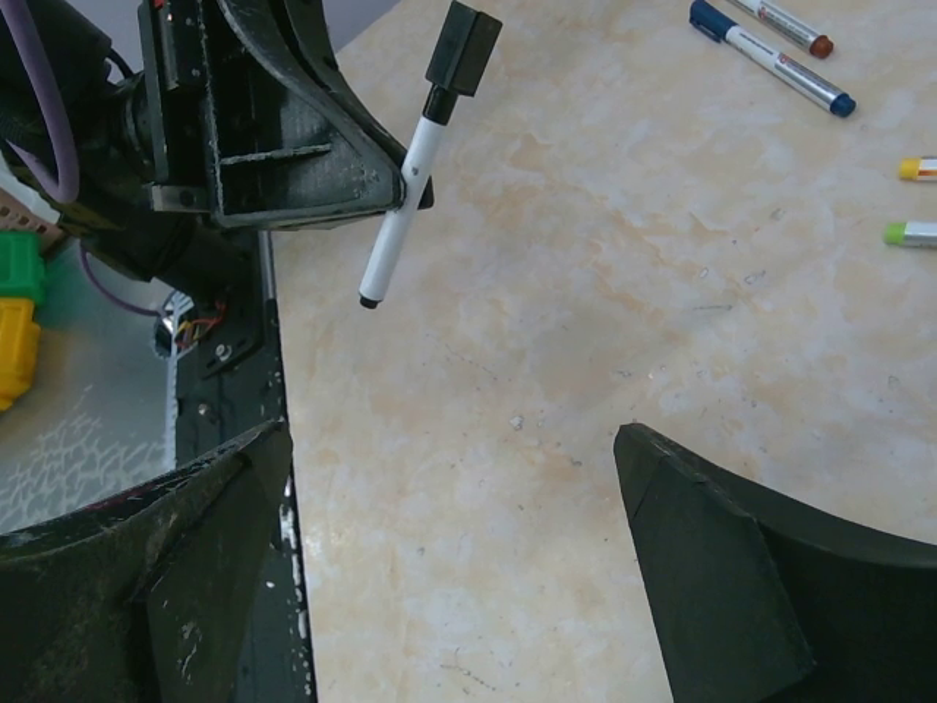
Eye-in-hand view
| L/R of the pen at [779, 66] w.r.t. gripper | right |
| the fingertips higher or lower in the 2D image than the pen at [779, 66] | lower |
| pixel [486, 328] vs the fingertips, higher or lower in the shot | higher |
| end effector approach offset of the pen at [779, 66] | 0.255 m |
